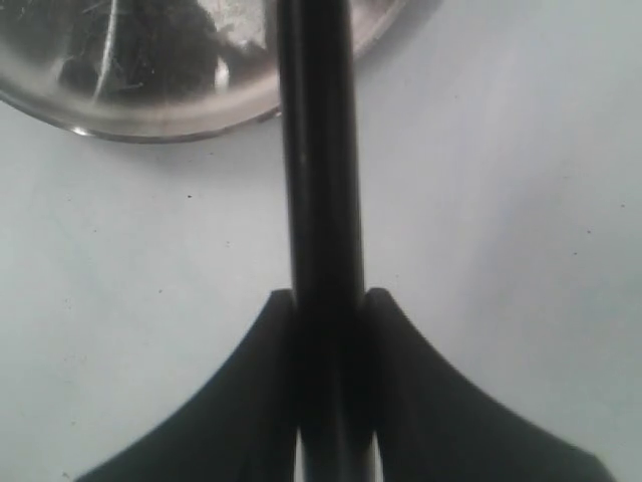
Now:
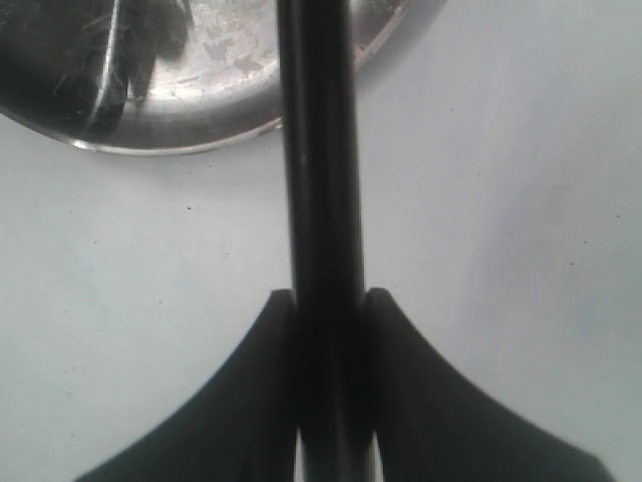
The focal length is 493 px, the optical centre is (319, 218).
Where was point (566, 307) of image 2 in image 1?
[570, 299]
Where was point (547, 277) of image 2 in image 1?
[551, 268]
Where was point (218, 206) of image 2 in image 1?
[218, 195]
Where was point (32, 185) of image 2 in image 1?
[31, 172]
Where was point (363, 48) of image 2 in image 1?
[366, 33]
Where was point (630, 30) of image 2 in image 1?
[638, 17]
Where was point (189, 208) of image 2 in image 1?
[189, 196]
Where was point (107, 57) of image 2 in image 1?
[107, 43]
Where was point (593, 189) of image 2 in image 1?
[599, 179]
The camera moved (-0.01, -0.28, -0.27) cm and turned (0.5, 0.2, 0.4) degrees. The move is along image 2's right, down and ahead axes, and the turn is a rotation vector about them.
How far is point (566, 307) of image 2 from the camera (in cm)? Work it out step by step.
Match in image 1: (570, 299)
Lens distortion: small
With the camera's turn undone = (570, 299) rotated by (-0.5, -0.2, -0.4) degrees = (569, 302)
Shift in y = 302 − 307 = -5 px, too small to triangulate
Estimated depth ≈ 21.8 cm
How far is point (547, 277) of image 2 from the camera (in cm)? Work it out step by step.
Match in image 1: (551, 268)
Lens distortion: small
With the camera's turn undone = (551, 268) rotated by (-0.5, -0.2, -0.4) degrees = (549, 271)
Shift in y = 271 − 277 = -6 px, too small to triangulate
Estimated depth ≈ 21.8 cm
